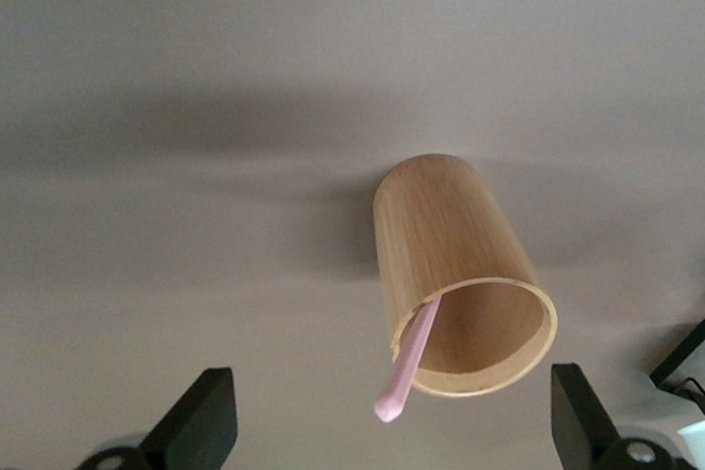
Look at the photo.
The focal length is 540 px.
physical length of the tan wooden cup at x=454, y=259 ... 5.7 in
depth reading for the tan wooden cup at x=454, y=259 ... 10.3 in
the tan wooden cup at x=454, y=259 aperture needed ... 3.0 in
Euclidean distance the tan wooden cup at x=454, y=259 to the pink chopstick at x=408, y=374 ... 3.1 in
